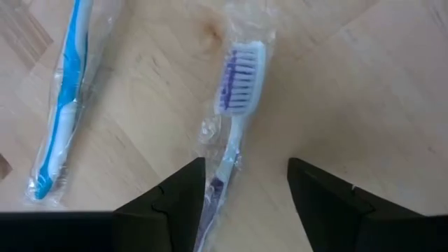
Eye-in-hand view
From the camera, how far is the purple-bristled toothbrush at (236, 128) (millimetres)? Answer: 93 millimetres.
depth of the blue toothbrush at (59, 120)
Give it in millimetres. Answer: 108 millimetres.
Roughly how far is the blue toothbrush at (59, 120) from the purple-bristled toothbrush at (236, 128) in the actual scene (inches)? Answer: 3 inches.
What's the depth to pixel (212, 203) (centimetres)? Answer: 10 centimetres.
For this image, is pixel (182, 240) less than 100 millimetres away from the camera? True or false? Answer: True.
